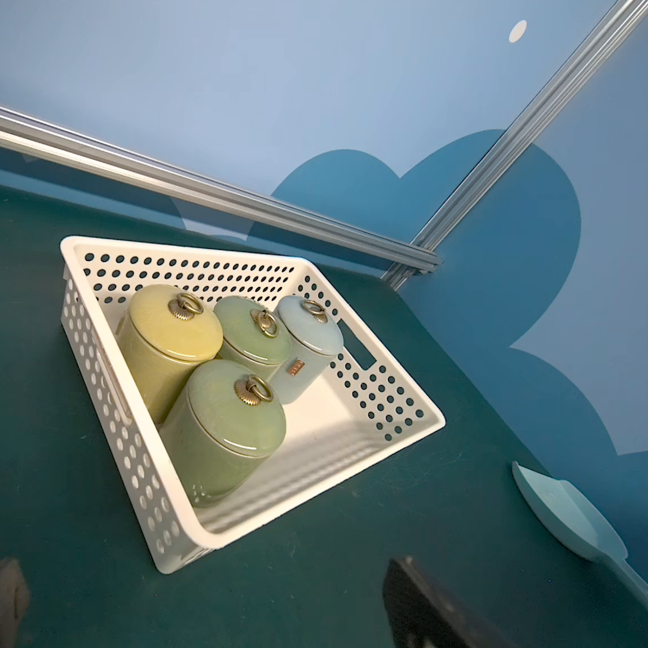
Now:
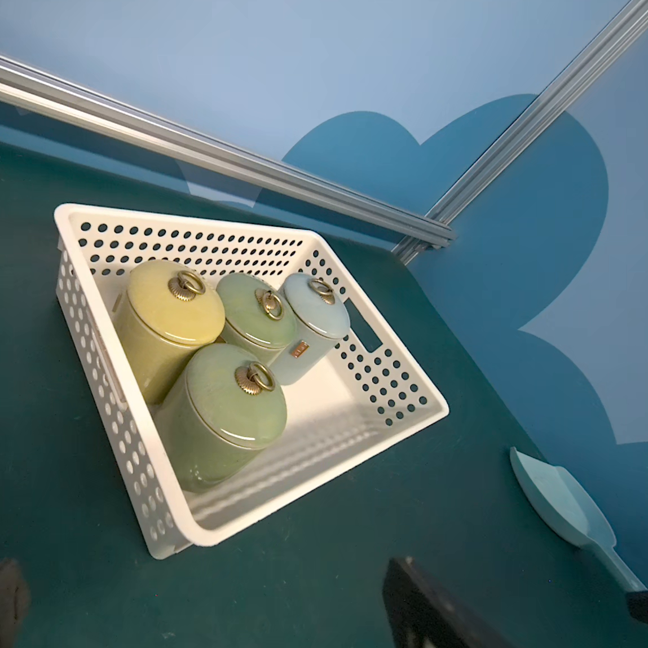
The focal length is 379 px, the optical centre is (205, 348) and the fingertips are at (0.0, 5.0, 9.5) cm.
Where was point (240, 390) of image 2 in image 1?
[240, 401]
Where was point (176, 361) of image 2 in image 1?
[177, 378]
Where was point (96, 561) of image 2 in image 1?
[104, 577]
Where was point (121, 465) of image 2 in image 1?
[126, 481]
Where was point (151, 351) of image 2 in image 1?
[153, 369]
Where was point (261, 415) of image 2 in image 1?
[261, 426]
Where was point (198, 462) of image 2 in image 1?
[201, 478]
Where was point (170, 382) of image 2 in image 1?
[171, 400]
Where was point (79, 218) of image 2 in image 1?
[83, 249]
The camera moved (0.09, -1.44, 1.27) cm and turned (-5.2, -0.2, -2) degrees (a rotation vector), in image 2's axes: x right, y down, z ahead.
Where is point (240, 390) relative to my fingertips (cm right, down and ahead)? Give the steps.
In image 1: (240, 401)
Lens distortion: small
Corrected for the turn = (240, 401) rotated by (5.2, 0.2, 2) degrees = (240, 367)
Disparity in y = 367 − 390 = -23 px
Pixels from centre = 367 − 348 = 19 px
Depth = (focal length × move down − pixels from centre × move ahead) / disparity = (379 × (-1.44) − 19 × 1.27) / (-23) = (-545.76 − 24.13) / (-23) = -569.89 / (-23) = 24.8 cm
Right of the camera = (x − centre x) × depth / focal length = (240 − 205) × 24.8 / 379 = 2.3 cm
Down from the camera = (y − centre y) × depth / focal length = (390 − 348) × 24.8 / 379 = 2.7 cm
From the fingertips = (right, down, depth) − fingertips = (2.3, 2.7, 24.8) − (0.0, 5.0, 9.5) = (2.3, -2.3, 15.3) cm
Would the fingertips close on that exact spot? no
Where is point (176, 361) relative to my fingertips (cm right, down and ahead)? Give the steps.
In image 1: (177, 378)
Lens distortion: small, but non-square pixels can throw off triangulation
Depth by eye ≈ 27.3 cm
Right of the camera = (x − centre x) × depth / focal length = (176 − 205) × 27.3 / 379 = -2.1 cm
Down from the camera = (y − centre y) × depth / focal length = (361 − 348) × 27.3 / 379 = 0.9 cm
From the fingertips = (right, down, depth) − fingertips = (-2.1, 0.9, 27.3) − (0.0, 5.0, 9.5) = (-2.1, -4.1, 17.8) cm
Would the fingertips close on that exact spot? no
